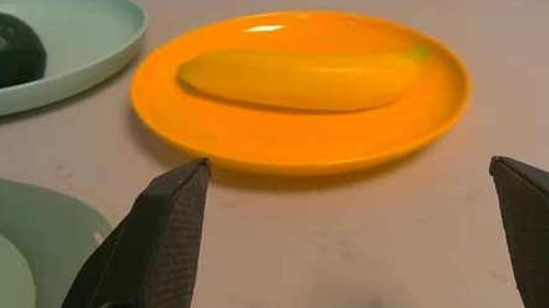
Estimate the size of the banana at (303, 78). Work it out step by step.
Real size: about 13.7 cm
Opposite edges: (182, 81), (416, 77)
Size in pixels = sqrt((416 - 182)^2 + (81 - 77)^2) = 234 px
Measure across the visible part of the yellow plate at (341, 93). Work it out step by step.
Real size: about 18.2 cm
Opposite edges: (131, 93), (469, 93)
Size in pixels = 469 - 131 = 338 px
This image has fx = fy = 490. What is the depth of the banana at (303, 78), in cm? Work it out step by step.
Depth = focal length * real size / size in pixels = 490 * 13.7 / 234 = 28.7 cm
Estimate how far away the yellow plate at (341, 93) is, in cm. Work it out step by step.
Depth = focal length * real size / size in pixels = 490 * 18.2 / 338 = 26.4 cm
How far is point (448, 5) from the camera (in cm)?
43.0
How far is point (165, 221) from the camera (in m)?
0.10
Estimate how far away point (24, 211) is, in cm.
21.6
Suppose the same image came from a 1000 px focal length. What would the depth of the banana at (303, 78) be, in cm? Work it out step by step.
Depth = focal length * real size / size in pixels = 1000 * 13.7 / 234 = 58.5 cm
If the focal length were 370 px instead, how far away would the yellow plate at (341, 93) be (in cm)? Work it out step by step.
Depth = focal length * real size / size in pixels = 370 * 18.2 / 338 = 19.9 cm
